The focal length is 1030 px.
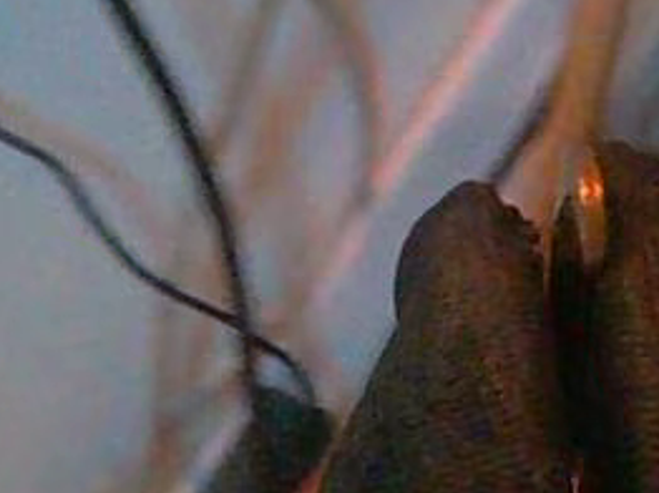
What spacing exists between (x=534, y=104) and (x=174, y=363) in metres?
0.16

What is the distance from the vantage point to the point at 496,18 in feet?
1.18

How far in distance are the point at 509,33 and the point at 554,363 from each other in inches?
11.94

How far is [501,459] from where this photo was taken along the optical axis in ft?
0.21

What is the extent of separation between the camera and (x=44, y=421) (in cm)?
40.5

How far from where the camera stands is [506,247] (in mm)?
83

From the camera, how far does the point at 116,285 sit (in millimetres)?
380

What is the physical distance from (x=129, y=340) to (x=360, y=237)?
92 millimetres

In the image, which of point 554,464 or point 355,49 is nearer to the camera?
point 554,464

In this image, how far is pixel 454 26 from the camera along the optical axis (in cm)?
36.3

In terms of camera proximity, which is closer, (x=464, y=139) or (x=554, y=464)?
(x=554, y=464)

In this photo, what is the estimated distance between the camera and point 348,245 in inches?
15.27

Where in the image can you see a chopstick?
(602, 28)

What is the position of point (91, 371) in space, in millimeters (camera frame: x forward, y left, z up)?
(395, 86, -45)

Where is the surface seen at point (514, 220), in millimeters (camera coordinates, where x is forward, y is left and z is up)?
(89, -16, 2)

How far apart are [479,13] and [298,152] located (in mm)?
83

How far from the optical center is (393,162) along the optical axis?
0.38 metres

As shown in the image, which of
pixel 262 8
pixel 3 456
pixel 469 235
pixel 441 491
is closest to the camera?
pixel 441 491
